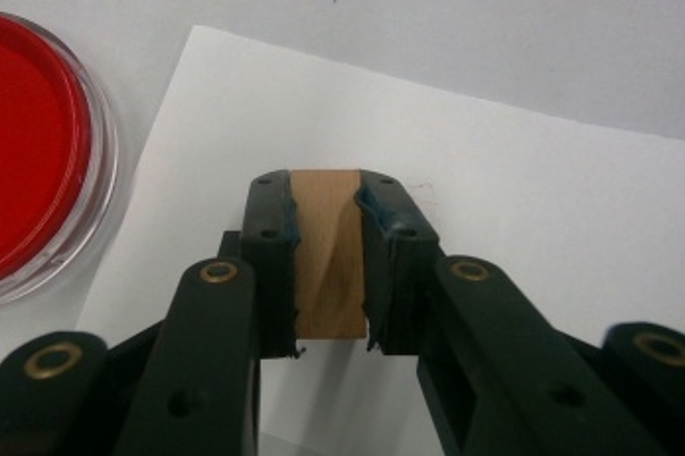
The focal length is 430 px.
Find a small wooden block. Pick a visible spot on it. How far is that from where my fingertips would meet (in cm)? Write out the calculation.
Where the fingertips would meet: at (319, 218), depth ≈ 10.8 cm
Small wooden block: at (328, 255), depth ≈ 9.7 cm
Forward = object depth − fingertip depth = 9.7 − 10.8 = -1.1 cm
Right of the fingertips ≈ 0.2 cm
Down from the fingertips ≈ 0.9 cm
Distance = √(forward² + right² + down²) = √((-1.1)² + 0.2² + 0.9²) = 1.4 cm
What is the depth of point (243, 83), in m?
0.121
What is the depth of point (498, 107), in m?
0.116
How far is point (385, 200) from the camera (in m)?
0.090
